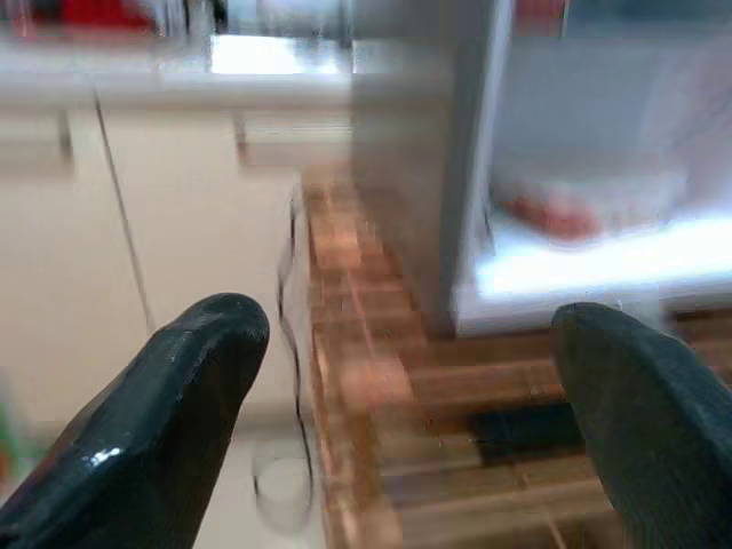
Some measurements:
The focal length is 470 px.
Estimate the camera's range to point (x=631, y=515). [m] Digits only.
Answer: 0.074
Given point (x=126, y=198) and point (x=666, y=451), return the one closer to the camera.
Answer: point (x=666, y=451)
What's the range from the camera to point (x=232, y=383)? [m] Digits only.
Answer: 0.083
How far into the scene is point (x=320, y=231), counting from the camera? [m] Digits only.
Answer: 0.618
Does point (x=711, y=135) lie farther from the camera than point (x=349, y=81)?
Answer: Nope
